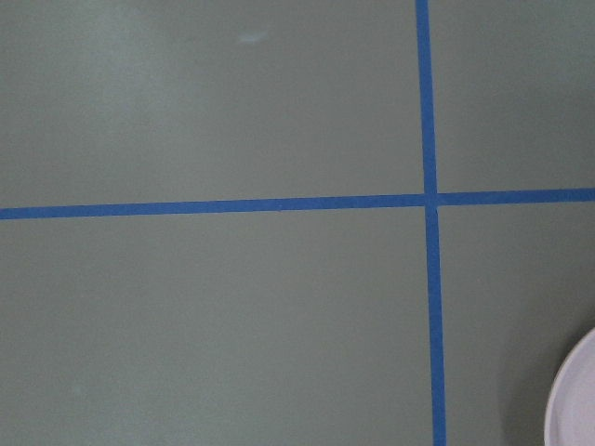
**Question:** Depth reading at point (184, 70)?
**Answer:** It's 37.3 centimetres away.

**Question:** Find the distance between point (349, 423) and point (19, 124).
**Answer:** ~38.6 centimetres

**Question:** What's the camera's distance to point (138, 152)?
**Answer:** Around 37.5 centimetres.

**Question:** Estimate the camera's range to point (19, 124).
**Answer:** Around 38.6 centimetres.

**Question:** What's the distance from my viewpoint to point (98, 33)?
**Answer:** The camera is 38.3 centimetres from point (98, 33).

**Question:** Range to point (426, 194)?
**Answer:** It's 34.7 centimetres away.

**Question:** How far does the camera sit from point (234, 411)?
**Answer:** The depth is 35.8 centimetres.

